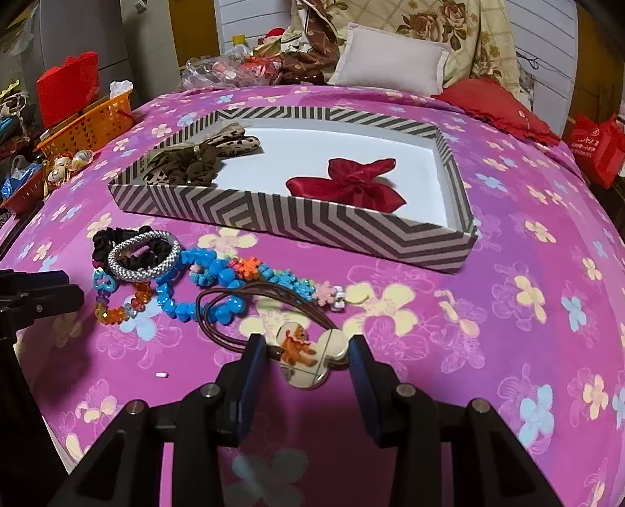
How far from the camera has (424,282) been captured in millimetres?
154

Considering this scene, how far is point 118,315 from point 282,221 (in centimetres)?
13.1

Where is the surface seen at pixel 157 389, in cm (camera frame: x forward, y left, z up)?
(10.6, 8.4, -7.2)

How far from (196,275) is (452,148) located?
37.4cm

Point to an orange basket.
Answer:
(89, 123)

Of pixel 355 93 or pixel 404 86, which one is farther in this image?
pixel 404 86

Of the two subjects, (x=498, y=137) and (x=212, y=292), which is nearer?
(x=212, y=292)

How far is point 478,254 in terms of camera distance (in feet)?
0.557

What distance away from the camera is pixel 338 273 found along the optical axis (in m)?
0.161

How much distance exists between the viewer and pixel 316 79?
0.816 metres

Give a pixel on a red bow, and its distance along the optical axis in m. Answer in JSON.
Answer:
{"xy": [349, 181], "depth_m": 0.191}

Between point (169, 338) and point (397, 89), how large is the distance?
37.24 inches

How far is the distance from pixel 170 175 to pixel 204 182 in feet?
0.128

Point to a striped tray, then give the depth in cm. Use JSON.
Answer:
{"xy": [316, 223], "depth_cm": 16.2}

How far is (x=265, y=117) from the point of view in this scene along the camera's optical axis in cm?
33.8

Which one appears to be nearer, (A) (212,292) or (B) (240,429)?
(B) (240,429)

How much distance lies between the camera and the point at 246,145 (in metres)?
0.273

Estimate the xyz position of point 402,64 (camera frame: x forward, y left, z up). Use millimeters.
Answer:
(698, -323, 687)

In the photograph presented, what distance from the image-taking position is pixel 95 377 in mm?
105

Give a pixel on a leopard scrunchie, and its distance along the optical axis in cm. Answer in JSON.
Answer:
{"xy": [190, 156], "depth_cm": 24.8}

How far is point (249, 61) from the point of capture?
83.6cm
